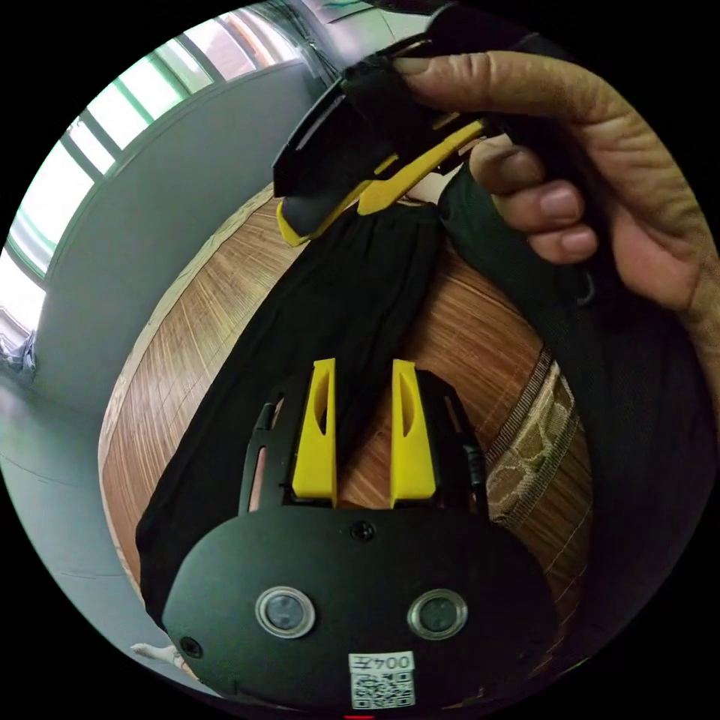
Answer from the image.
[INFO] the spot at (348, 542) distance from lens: 42mm
